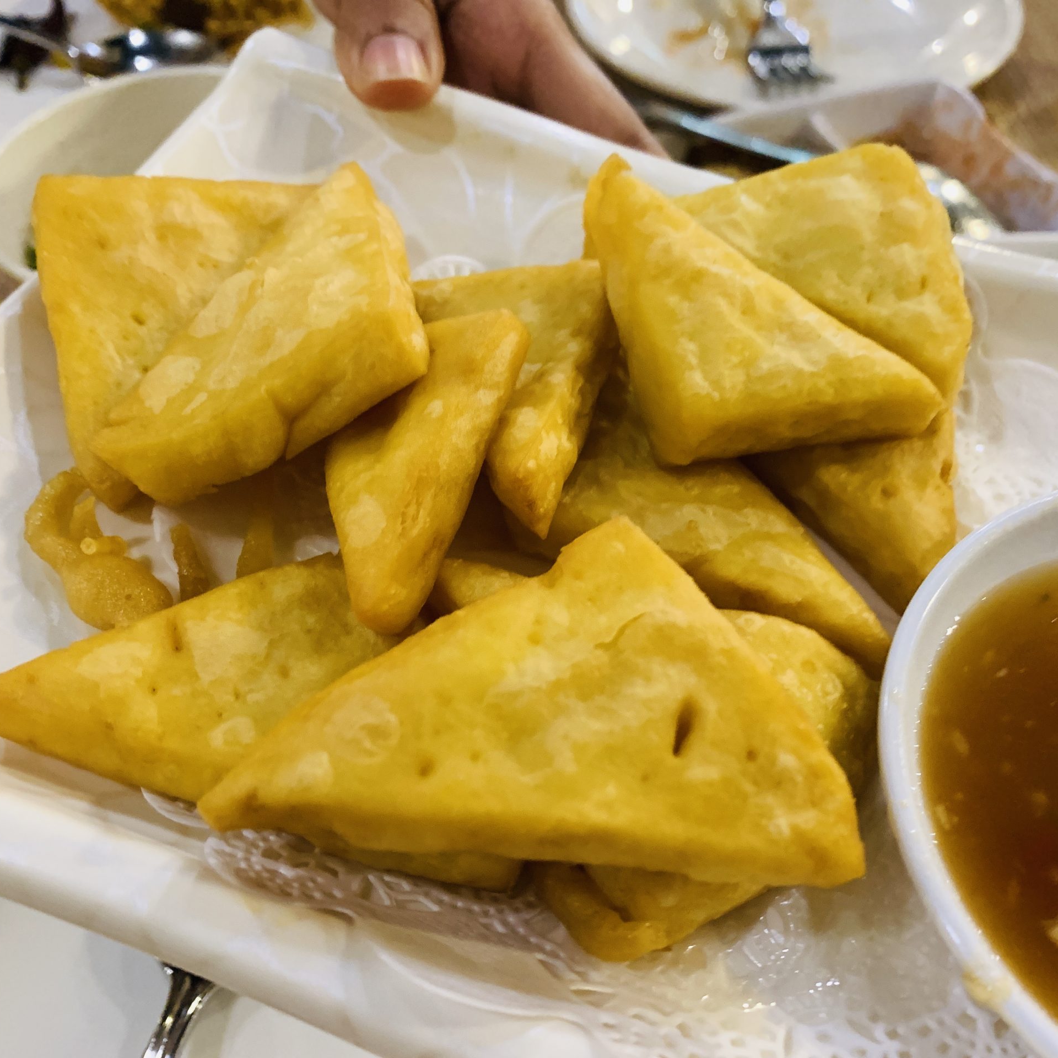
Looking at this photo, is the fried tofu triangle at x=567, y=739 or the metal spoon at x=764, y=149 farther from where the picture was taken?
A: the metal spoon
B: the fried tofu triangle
A: the metal spoon
